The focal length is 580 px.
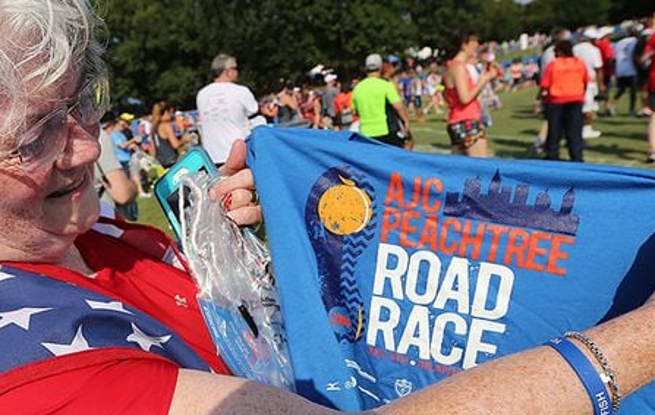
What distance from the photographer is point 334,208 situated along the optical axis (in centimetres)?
178

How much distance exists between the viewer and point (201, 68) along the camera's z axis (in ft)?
159

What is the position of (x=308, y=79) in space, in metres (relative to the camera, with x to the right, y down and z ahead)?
(-1.62, -9.89, 45.40)

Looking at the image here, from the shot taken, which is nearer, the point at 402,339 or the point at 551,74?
the point at 402,339

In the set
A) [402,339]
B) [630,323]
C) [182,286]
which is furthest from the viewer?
[402,339]

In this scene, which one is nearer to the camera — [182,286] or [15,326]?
[15,326]

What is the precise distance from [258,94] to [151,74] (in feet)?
32.8

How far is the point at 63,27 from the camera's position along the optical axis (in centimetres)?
104

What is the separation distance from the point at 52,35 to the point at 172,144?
12248mm

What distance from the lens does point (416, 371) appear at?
5.62ft

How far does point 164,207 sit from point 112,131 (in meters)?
10.2

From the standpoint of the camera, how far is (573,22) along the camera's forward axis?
63034 millimetres

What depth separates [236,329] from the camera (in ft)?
4.74

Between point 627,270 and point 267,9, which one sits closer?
point 627,270

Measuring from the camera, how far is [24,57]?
3.18 ft

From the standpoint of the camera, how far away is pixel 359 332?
1760 mm

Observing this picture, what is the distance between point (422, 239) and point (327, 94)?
15522mm

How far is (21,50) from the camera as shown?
0.97 metres

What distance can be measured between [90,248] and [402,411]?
2.76 ft

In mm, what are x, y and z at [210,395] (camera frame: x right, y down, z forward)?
(-175, 279, 829)

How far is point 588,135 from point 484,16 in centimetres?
5609

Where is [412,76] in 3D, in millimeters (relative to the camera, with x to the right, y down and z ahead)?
(3834, -6032, 27720)

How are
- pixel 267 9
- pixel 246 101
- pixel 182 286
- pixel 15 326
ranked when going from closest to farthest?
pixel 15 326, pixel 182 286, pixel 246 101, pixel 267 9
